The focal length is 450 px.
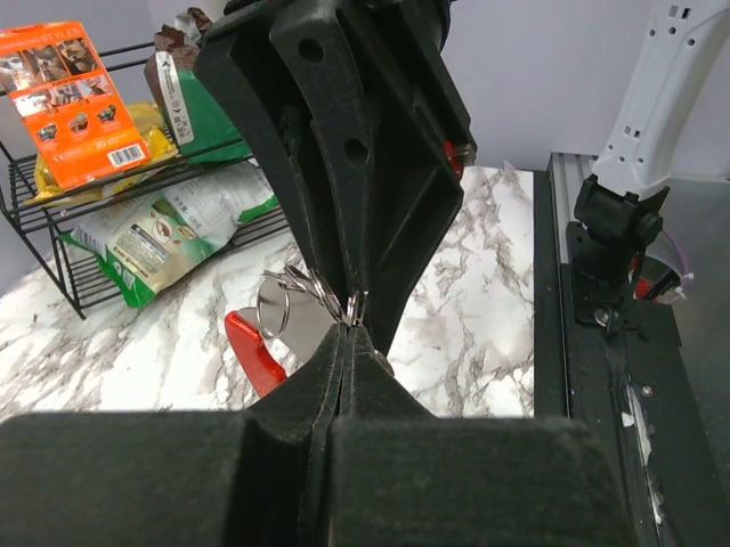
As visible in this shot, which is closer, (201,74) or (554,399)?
(201,74)

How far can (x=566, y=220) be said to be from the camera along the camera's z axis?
68.1 centimetres

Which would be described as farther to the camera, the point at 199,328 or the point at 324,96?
the point at 199,328

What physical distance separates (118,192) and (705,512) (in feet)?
2.205

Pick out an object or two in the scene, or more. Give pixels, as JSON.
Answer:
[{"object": "rings", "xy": [329, 296]}, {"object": "red strip", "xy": [253, 353]}]

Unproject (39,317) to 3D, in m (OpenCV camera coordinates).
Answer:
(-0.432, 0.050, 0.580)

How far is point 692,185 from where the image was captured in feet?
2.379

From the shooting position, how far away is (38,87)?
478 mm

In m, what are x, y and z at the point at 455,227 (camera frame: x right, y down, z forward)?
(0.133, -0.078, 0.678)

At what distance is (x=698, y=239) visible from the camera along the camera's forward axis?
24.81 inches

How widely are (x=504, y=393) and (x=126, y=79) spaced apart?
0.778 meters

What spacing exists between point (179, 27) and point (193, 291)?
32.0cm

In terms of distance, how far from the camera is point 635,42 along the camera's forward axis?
0.653 metres

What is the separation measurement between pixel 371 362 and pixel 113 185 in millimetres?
512

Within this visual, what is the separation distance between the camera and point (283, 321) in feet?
0.566

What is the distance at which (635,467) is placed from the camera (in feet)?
1.355

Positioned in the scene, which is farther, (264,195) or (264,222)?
(264,222)

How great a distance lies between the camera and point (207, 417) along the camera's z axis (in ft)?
0.110
